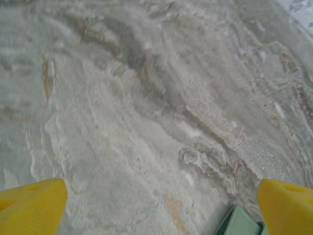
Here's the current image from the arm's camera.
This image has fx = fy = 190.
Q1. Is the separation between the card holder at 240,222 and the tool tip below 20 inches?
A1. Yes.

